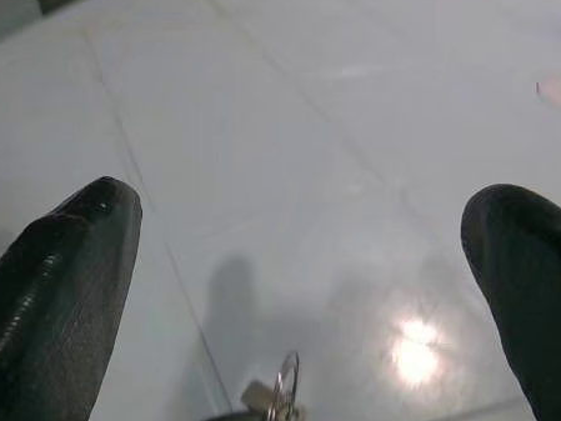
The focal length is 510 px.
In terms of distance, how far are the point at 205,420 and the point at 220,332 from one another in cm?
3.1

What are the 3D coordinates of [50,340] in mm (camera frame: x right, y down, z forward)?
(-28, 16, 62)

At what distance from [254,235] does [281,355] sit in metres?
0.056

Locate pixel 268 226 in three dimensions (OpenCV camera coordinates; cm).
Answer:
(-0.6, 0.7, 21.8)

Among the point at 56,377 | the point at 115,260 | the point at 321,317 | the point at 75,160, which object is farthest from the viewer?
the point at 75,160

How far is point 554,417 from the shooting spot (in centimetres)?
8.0

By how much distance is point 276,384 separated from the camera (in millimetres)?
166

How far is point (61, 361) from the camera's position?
0.066 meters

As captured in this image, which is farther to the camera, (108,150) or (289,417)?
(108,150)

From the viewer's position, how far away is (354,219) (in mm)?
224

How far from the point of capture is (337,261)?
206 millimetres

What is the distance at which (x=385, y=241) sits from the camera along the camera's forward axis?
0.215 m

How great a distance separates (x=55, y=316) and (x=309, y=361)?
12.1 centimetres

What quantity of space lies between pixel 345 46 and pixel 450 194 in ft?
0.522

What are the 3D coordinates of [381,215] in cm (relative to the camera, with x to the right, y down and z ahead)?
(4.4, 0.2, 22.6)

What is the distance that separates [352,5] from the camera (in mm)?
409

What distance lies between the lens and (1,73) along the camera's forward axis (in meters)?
0.304

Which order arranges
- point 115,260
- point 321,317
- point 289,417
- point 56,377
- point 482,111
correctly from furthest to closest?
point 482,111 → point 321,317 → point 289,417 → point 115,260 → point 56,377

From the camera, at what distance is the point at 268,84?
30.7 centimetres

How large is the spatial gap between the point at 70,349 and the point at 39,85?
0.272 metres

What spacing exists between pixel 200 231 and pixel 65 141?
0.098m

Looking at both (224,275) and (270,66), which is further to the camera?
(270,66)

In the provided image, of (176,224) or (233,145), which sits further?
(233,145)
